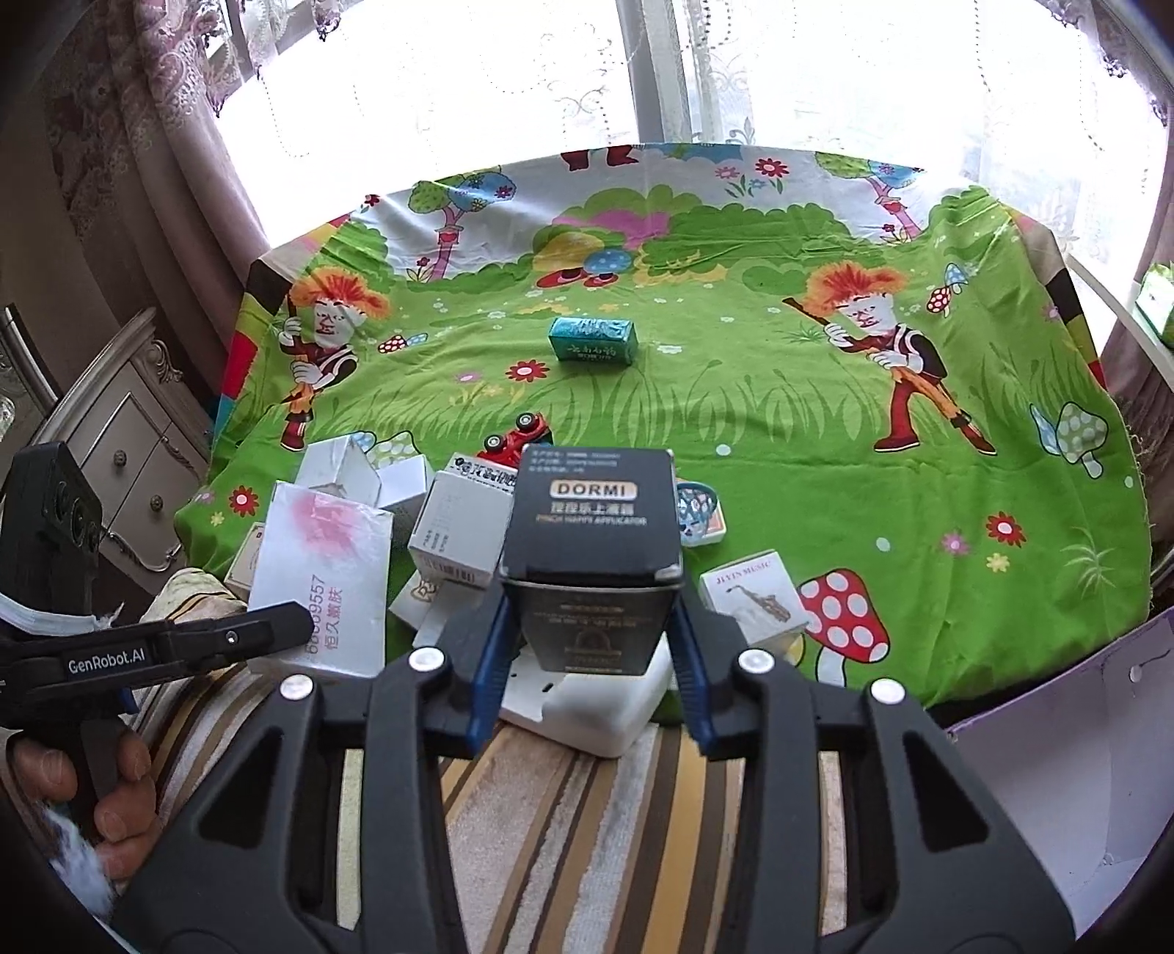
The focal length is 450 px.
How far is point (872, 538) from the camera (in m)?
0.23
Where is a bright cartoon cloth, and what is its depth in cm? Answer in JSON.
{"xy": [866, 349], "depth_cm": 34.8}
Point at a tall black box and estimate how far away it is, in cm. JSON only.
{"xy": [593, 568], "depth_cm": 9.1}
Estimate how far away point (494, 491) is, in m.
0.20
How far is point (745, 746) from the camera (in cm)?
6.4
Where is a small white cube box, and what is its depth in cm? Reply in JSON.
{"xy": [336, 468], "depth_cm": 21.8}
